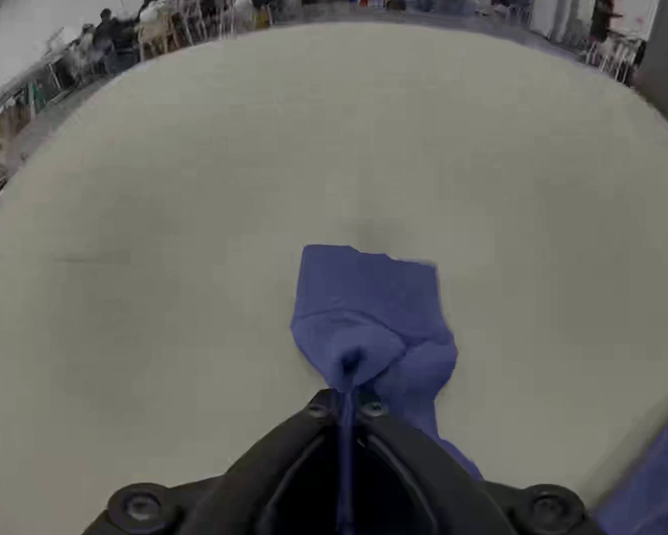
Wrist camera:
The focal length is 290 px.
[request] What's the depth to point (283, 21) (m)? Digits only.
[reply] 3.4
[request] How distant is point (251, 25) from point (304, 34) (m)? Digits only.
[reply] 3.9
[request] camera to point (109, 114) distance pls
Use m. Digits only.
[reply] 0.5
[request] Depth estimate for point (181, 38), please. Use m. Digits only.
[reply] 3.3
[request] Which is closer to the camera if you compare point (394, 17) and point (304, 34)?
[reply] point (304, 34)
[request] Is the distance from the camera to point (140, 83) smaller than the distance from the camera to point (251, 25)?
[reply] yes
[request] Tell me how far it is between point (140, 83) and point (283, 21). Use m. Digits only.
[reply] 4.4
